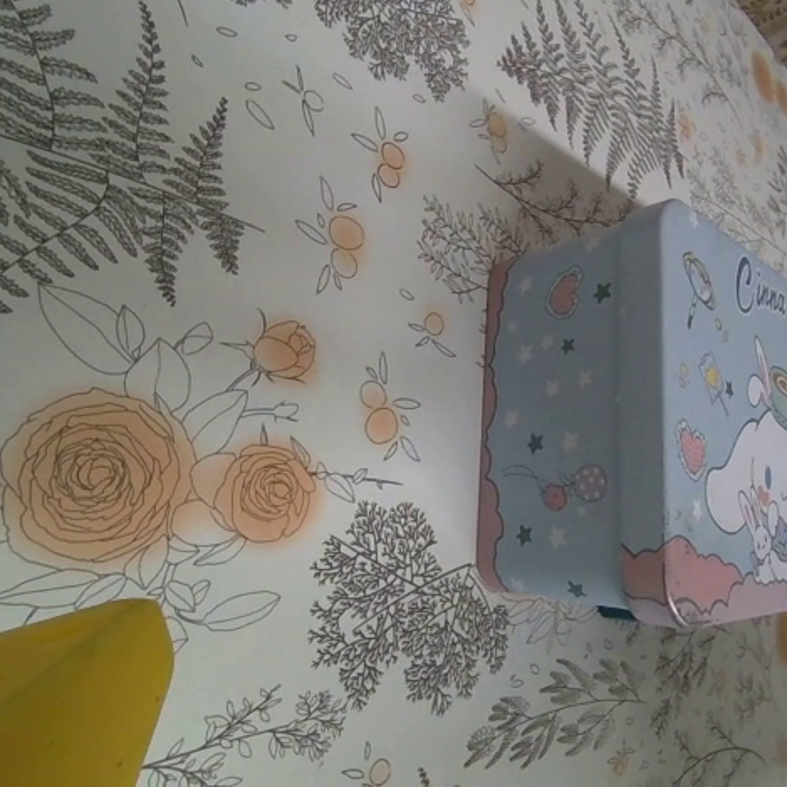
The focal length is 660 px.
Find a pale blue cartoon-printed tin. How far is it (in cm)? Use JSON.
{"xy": [667, 422], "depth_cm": 18.4}
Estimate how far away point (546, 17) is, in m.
0.30
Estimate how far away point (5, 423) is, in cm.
13.6
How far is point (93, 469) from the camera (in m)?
0.15
